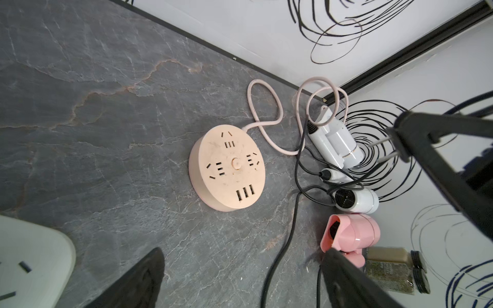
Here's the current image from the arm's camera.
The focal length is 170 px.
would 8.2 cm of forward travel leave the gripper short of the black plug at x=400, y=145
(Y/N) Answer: N
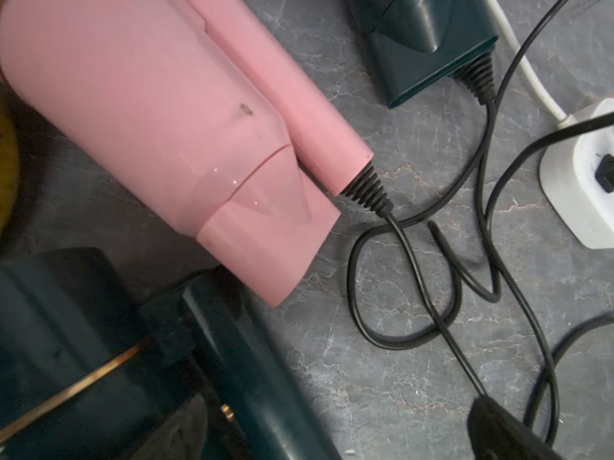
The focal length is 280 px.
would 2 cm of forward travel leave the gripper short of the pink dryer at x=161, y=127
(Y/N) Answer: Y
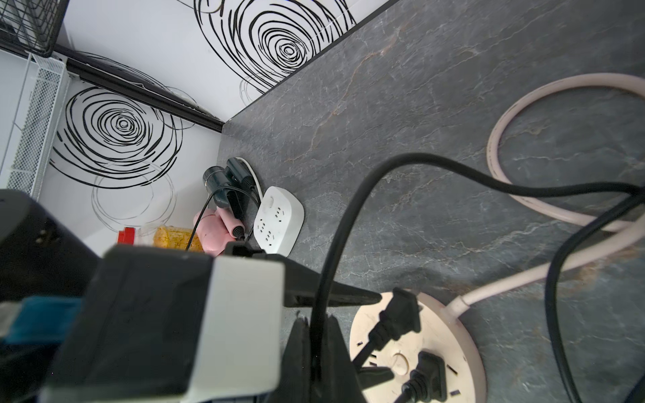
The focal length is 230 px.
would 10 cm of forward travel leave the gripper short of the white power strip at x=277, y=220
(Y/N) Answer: Y
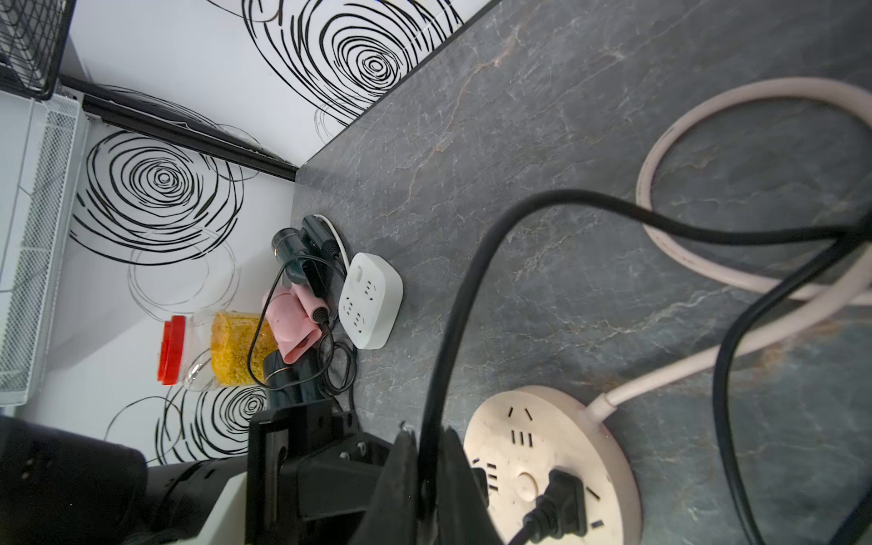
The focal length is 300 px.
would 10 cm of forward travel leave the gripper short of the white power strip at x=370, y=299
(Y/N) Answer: Y
